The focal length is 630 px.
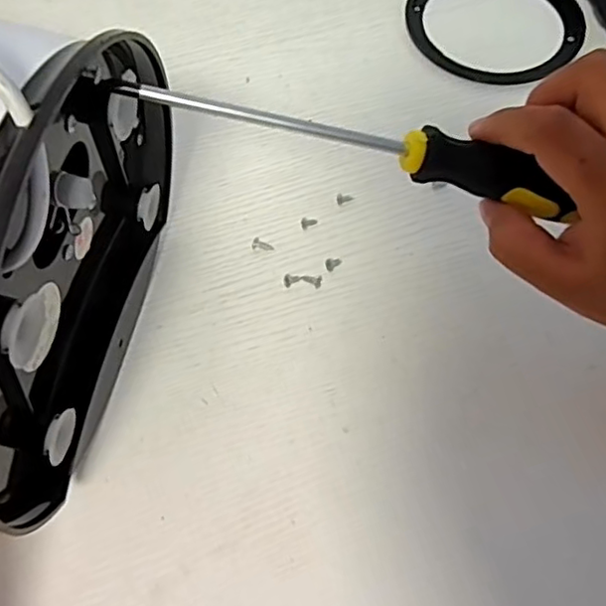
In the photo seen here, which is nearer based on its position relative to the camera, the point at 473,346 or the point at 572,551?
the point at 572,551

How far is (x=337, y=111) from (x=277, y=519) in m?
0.281

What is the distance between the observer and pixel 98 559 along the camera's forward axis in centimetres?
30.8

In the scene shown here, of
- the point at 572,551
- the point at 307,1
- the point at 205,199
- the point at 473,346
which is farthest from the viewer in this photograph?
the point at 307,1

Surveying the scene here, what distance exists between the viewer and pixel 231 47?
482mm

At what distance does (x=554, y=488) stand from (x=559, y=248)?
0.142m

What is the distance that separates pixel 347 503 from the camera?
1.058 ft

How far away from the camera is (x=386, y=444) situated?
0.336 meters

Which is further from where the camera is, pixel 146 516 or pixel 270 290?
pixel 270 290

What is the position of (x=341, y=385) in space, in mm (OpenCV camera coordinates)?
(21, 46, 351)

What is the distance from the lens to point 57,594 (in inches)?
11.84

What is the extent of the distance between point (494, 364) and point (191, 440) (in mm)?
173

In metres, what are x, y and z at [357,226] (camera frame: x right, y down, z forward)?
(0.034, -0.049, 0.401)

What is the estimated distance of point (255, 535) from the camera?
1.035 ft

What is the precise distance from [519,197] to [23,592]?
0.950ft

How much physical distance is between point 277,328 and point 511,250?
0.150m

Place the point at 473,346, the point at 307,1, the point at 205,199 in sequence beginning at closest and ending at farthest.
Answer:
the point at 473,346 → the point at 205,199 → the point at 307,1

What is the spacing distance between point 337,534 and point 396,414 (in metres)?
0.071

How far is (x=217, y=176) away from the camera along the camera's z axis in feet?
1.376

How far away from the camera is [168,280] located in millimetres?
382

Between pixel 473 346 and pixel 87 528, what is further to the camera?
pixel 473 346

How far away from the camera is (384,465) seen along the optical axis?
33.1 centimetres

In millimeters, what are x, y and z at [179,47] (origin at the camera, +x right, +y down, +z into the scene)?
(-94, -194, 480)
